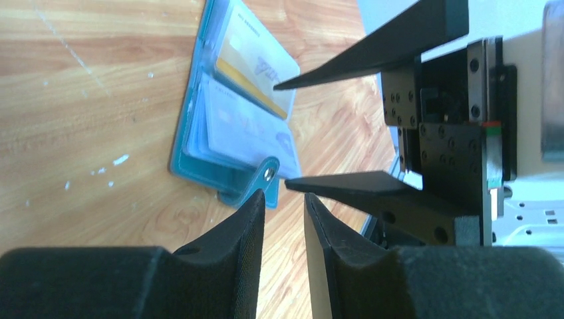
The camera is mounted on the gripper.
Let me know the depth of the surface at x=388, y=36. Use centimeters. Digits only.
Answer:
14.0
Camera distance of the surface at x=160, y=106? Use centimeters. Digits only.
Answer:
16.9
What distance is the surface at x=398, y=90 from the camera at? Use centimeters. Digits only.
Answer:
18.3
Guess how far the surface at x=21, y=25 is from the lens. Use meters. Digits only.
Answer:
0.120
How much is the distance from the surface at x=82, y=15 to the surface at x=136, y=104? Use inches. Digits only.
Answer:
1.9
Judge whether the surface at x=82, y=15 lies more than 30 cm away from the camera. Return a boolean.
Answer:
false
